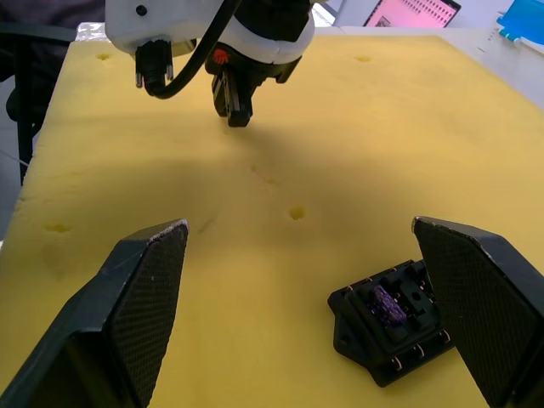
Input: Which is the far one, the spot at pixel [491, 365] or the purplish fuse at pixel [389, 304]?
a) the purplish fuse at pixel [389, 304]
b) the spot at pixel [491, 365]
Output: a) the purplish fuse at pixel [389, 304]
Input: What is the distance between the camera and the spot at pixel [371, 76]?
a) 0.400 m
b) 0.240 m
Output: a) 0.400 m
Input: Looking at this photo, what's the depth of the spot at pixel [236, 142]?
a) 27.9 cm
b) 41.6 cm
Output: a) 27.9 cm
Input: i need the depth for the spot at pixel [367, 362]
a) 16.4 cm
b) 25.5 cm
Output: a) 16.4 cm
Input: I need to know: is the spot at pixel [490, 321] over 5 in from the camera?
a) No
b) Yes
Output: a) No
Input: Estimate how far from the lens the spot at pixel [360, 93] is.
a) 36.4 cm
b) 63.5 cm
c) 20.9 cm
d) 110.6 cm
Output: a) 36.4 cm
